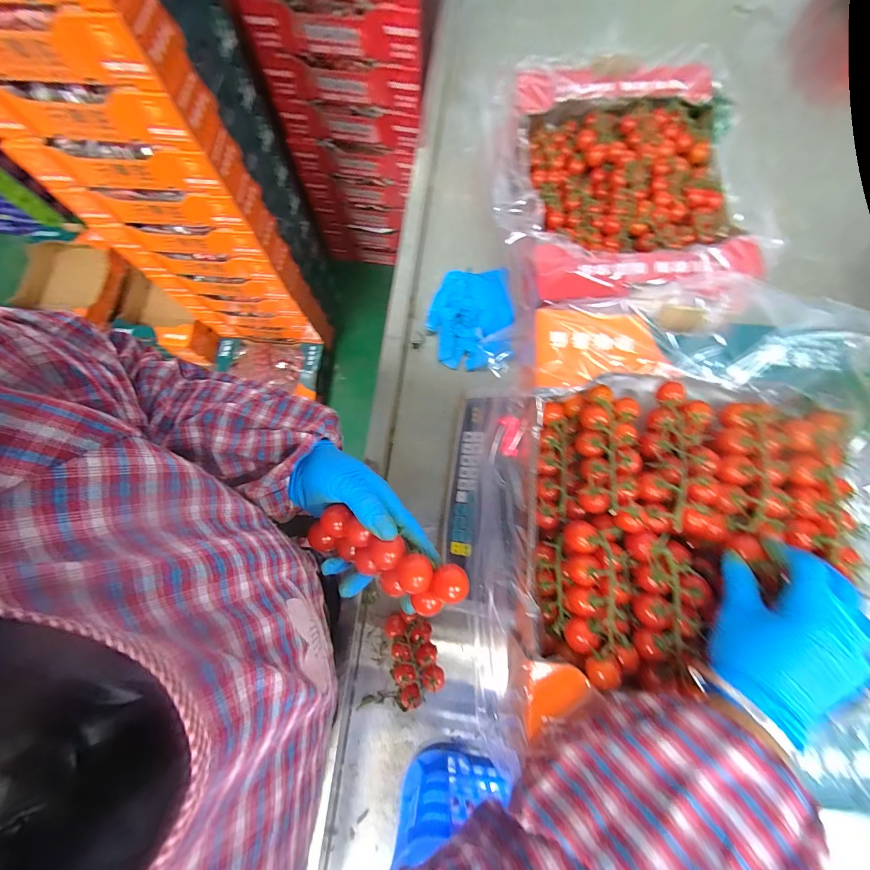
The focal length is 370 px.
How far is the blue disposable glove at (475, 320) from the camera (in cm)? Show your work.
Opposite edges: (469, 271), (469, 371)
Real span ≈ 15.5 cm
Span in the image = 371 - 271 = 100 px
Depth = focal length * real span / span in the image = 370 * 15.5 / 100 = 57.4 cm
